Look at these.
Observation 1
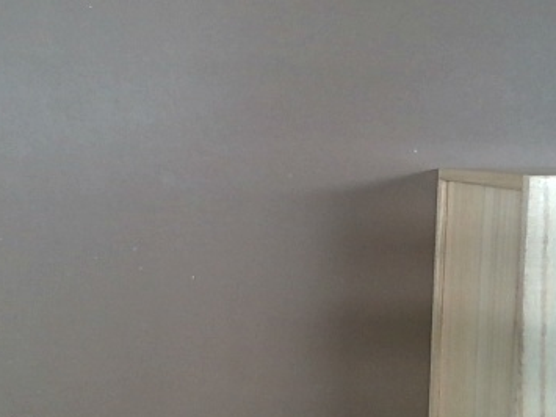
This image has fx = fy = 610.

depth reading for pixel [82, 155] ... 61 centimetres
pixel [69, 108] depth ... 60 centimetres
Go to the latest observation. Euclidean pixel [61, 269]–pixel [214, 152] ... 20 centimetres
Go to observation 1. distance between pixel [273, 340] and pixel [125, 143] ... 25 centimetres
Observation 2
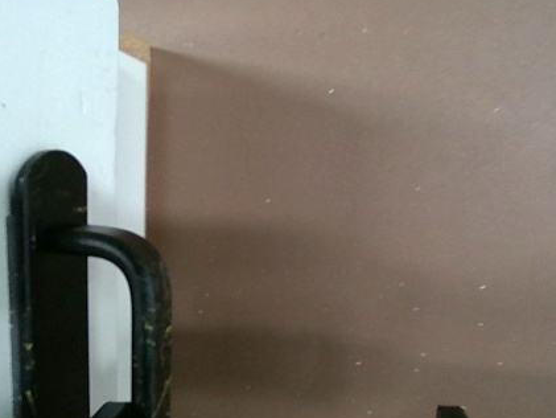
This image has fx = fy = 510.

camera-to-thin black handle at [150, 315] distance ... 14 centimetres
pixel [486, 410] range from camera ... 27 centimetres
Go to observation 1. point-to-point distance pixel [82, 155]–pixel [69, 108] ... 5 centimetres
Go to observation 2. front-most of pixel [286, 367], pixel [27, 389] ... Pixel [27, 389]
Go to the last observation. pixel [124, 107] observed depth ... 28 centimetres
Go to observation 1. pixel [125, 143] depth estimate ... 61 centimetres
